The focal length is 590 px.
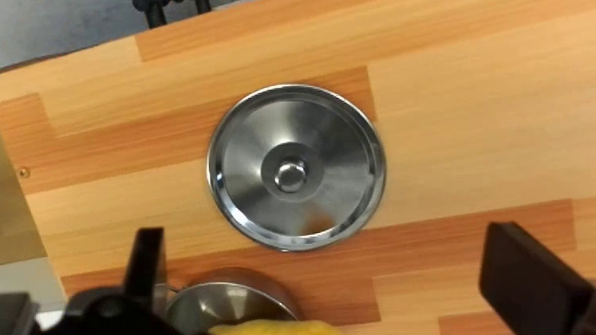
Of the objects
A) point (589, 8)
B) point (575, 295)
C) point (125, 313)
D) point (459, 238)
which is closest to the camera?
point (125, 313)

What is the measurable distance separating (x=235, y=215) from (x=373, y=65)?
4.43 inches

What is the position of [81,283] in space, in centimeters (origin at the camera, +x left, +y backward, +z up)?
(14.1, -36.8, -7.6)

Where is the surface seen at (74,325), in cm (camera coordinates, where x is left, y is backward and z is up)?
(4.3, -10.8, -3.0)

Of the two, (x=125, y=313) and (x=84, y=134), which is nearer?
(x=125, y=313)

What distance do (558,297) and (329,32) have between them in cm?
19.9

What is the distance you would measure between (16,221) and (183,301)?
22.2cm

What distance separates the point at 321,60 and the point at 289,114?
33 mm

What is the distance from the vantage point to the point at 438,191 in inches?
12.69

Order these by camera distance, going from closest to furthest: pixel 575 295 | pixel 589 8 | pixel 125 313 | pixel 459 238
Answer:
pixel 125 313, pixel 575 295, pixel 589 8, pixel 459 238

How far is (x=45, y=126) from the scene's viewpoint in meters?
0.34

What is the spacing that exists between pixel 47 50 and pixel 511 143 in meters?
0.80

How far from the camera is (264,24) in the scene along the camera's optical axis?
0.30 metres

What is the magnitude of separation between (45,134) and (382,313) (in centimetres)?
22.6

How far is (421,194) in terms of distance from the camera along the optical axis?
324 mm

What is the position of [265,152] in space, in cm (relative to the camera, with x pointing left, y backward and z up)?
(1.8, -32.4, 0.8)

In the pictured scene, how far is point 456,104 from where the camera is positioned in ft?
1.01

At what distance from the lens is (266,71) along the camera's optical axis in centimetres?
31.2

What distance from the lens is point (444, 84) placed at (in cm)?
30.6

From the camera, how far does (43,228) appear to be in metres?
0.36

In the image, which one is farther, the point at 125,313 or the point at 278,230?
the point at 278,230

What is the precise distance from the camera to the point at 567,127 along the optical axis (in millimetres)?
306

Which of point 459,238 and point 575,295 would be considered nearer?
point 575,295
